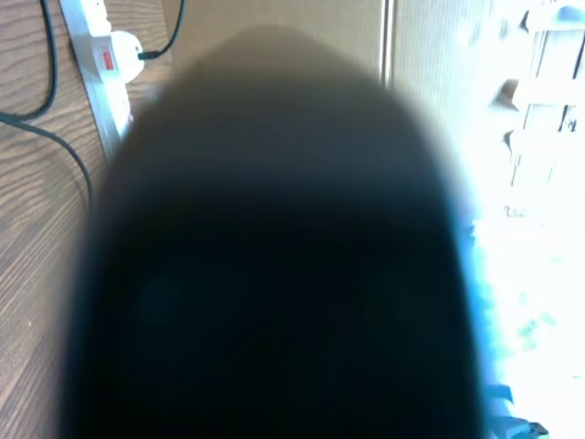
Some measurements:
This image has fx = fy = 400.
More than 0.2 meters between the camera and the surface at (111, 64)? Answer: Yes
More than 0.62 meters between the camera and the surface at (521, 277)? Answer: Yes
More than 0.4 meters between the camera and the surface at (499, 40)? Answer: Yes
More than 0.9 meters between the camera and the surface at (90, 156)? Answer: No
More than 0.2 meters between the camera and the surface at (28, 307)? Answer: Yes
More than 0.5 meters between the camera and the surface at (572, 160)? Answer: Yes
